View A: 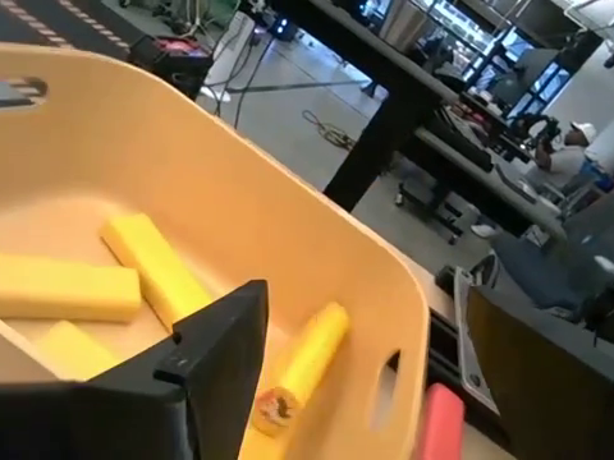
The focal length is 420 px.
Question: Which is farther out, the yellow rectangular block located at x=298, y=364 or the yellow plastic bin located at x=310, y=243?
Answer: the yellow plastic bin

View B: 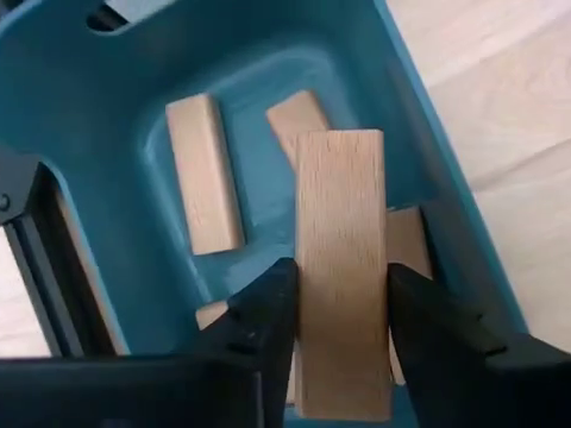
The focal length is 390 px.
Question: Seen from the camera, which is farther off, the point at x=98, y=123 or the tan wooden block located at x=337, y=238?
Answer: the point at x=98, y=123

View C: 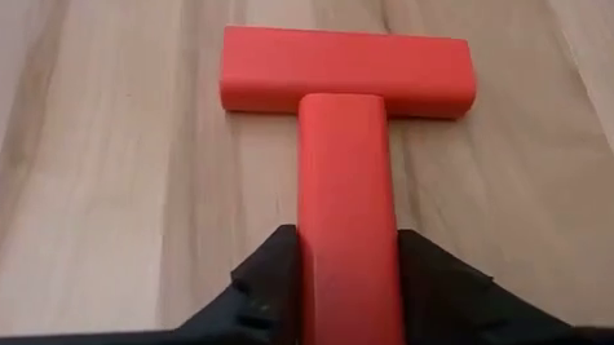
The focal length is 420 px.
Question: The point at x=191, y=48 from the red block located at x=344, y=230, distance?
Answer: 3.4 inches

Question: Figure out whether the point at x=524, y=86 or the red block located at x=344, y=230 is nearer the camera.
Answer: the red block located at x=344, y=230

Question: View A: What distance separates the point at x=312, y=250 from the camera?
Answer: 9.0 inches

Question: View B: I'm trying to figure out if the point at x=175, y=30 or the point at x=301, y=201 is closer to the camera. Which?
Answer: the point at x=301, y=201

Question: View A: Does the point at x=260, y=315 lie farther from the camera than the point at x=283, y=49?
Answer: no

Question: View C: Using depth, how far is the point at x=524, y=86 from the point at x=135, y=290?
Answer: 5.6 inches

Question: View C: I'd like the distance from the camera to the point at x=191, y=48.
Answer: 5.7 inches

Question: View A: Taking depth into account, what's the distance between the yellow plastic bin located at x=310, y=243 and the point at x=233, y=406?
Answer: 5.9 inches

